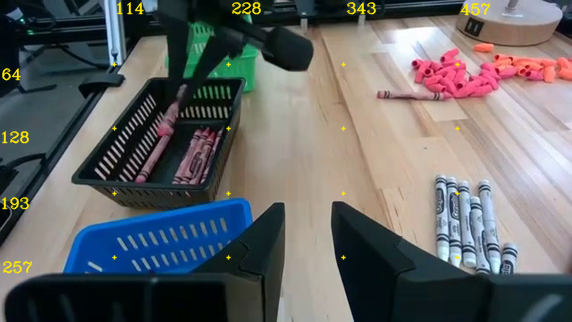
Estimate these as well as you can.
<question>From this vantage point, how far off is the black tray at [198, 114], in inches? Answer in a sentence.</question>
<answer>In this image, the depth of the black tray at [198, 114] is roughly 13.5 in.</answer>
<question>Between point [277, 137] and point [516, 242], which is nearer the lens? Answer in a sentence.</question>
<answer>Checking point [516, 242] against point [277, 137], the one with less depth is point [516, 242].</answer>
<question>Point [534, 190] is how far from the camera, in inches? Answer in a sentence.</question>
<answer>The camera sees point [534, 190] at a depth of 10.3 in.</answer>
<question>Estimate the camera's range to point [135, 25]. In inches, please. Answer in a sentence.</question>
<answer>Measured from the camera, point [135, 25] is 20.8 in away.</answer>
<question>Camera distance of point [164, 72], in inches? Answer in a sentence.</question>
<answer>From where the picture was taken, point [164, 72] is about 17.5 in away.</answer>
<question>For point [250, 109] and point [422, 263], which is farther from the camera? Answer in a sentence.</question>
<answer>In this photo, of point [250, 109] and point [422, 263], the more distant one is point [250, 109].</answer>
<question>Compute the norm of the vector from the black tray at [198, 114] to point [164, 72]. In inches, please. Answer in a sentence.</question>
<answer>The estimated distance from point [164, 72] to the black tray at [198, 114] is 6.1 in.</answer>
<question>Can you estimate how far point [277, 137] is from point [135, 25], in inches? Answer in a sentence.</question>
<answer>Point [135, 25] and point [277, 137] sit about 15.8 in from each other.</answer>
